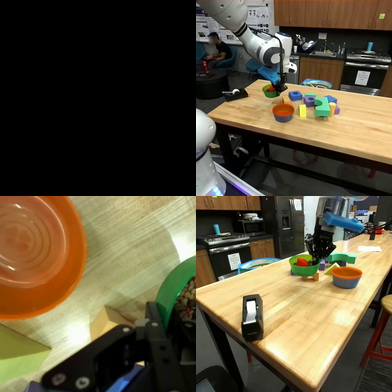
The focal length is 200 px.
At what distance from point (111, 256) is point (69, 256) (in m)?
0.047

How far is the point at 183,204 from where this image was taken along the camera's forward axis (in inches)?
8.12

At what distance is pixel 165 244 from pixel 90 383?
185 millimetres

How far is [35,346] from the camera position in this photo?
241mm

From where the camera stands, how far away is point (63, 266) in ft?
0.679

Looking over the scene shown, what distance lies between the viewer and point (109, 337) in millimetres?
111

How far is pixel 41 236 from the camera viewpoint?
7.88 inches

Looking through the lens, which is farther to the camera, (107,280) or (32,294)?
(107,280)

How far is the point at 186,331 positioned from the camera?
0.113m

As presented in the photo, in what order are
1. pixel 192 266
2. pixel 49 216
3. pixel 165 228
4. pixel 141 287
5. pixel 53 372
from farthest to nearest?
1. pixel 141 287
2. pixel 165 228
3. pixel 49 216
4. pixel 192 266
5. pixel 53 372

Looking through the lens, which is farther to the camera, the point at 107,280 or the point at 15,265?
the point at 107,280

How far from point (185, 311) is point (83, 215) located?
0.136m

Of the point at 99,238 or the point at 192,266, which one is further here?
the point at 99,238

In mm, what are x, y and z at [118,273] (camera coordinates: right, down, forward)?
(24, -23, 229)

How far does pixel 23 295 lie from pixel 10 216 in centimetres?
7.3

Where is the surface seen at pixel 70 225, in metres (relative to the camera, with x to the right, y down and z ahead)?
(-0.025, -0.063, 0.188)

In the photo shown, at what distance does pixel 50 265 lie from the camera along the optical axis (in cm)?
20.9

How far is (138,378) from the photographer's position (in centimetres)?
8.4

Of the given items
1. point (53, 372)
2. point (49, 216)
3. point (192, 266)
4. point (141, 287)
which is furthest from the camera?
point (141, 287)

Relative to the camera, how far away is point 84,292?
0.234 meters

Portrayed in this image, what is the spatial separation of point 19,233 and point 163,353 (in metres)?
0.171

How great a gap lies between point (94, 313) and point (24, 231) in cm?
11.4

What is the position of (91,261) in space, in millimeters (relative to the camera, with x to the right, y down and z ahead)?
(-7, -36, 221)
